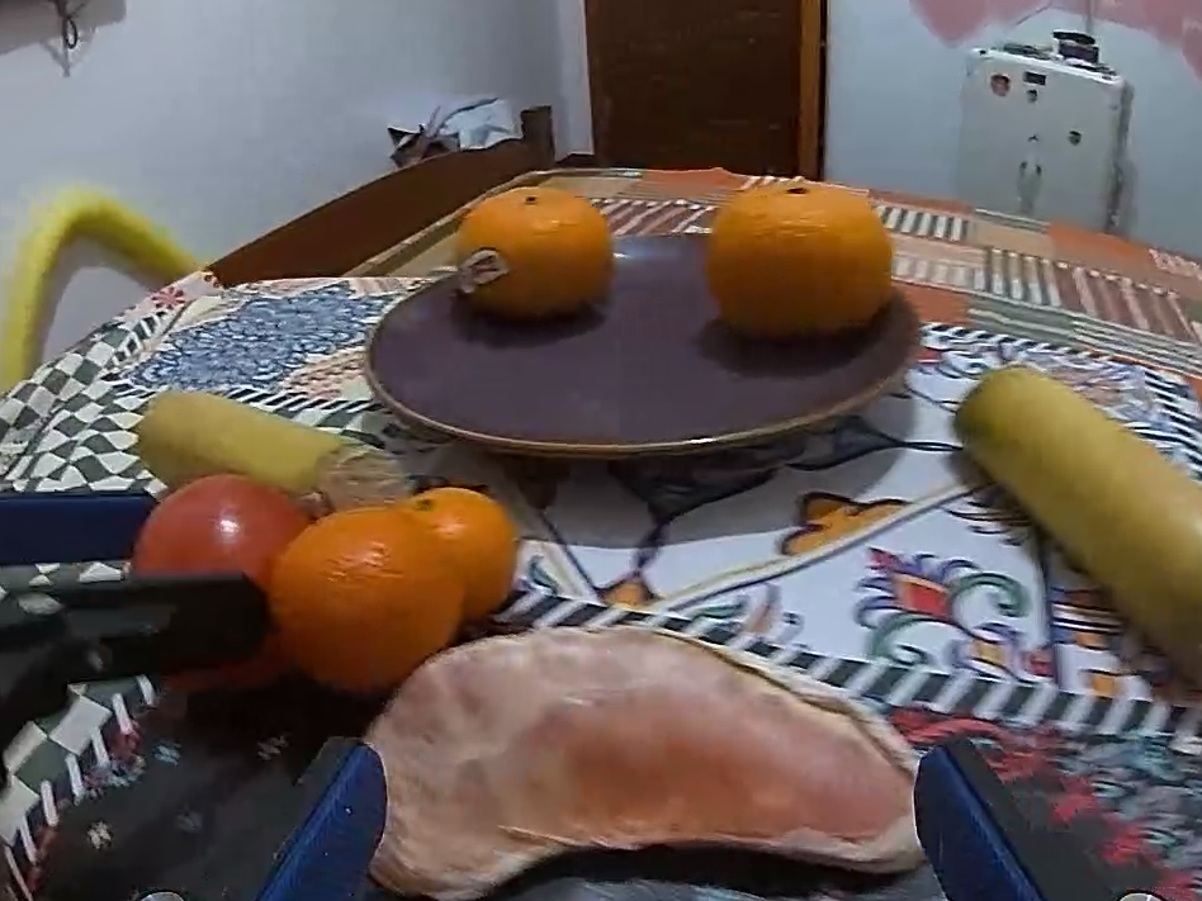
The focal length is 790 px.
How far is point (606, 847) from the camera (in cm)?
12.7
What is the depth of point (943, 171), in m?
1.822
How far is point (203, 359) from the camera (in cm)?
33.6
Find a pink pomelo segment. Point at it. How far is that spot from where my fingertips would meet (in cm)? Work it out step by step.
Where the fingertips would meet: at (651, 768), depth ≈ 12.9 cm
Pink pomelo segment: at (642, 757), depth ≈ 13.0 cm
Ahead = object depth - fingertip depth = 13.0 - 12.9 = 0.1 cm
Right of the fingertips ≈ -0.2 cm
Down from the fingertips ≈ -0.2 cm
Straight-line distance = sqrt(ahead^2 + right^2 + down^2) = sqrt(0.1^2 + (-0.2)^2 + (-0.2)^2) = 0.3 cm
